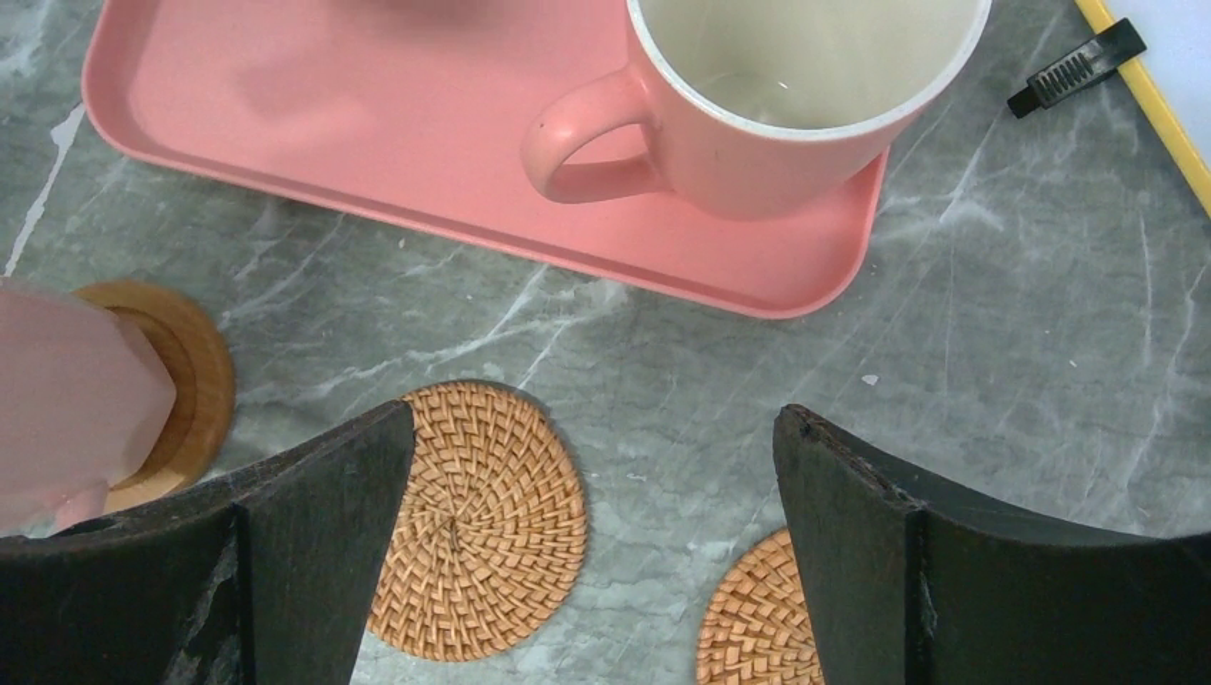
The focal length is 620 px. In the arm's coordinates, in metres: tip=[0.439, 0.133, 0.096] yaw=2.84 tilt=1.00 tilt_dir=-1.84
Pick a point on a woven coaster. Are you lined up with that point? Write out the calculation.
Woven coaster: at (486, 555)
Going straight down, the gripper lands at: (614, 418)
Error right in the image ≈ -0.047 m
Error up in the image ≈ -0.049 m
Image right, in the arm's axes = (cos(yaw), sin(yaw)) = (cos(2.84), sin(2.84)) = (-0.955, 0.297)
Image up, in the arm's axes = (-sin(yaw), cos(yaw)) = (-0.297, -0.955)
Move = error right · image right + error up · image up = -0.047 · (-0.955, 0.297) + (-0.049) · (-0.297, -0.955) = (0.059, 0.033) m
Goal = tip + move = (0.439, 0.133) + (0.059, 0.033) = (0.498, 0.166) m
Length of the move = √(0.059² + 0.033²) = 0.068 m
Lined up (within 0.02 m)? 0.068 ≥ 0.02, so no
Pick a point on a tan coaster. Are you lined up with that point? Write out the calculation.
Tan coaster: at (754, 635)
Going straight down, the gripper lands at: (614, 418)
Error right in the image ≈ 0.050 m
Error up in the image ≈ -0.076 m
Image right, in the arm's axes = (cos(yaw), sin(yaw)) = (cos(2.84), sin(2.84)) = (-0.955, 0.297)
Image up, in the arm's axes = (-sin(yaw), cos(yaw)) = (-0.297, -0.955)
Move = error right · image right + error up · image up = 0.050 · (-0.955, 0.297) + (-0.076) · (-0.297, -0.955) = (-0.025, 0.087) m
Goal = tip + move = (0.439, 0.133) + (-0.025, 0.087) = (0.414, 0.220) m
Length of the move = √((-0.025)² + 0.087²) = 0.091 m
Lined up (within 0.02 m)? 0.091 ≥ 0.02, so no
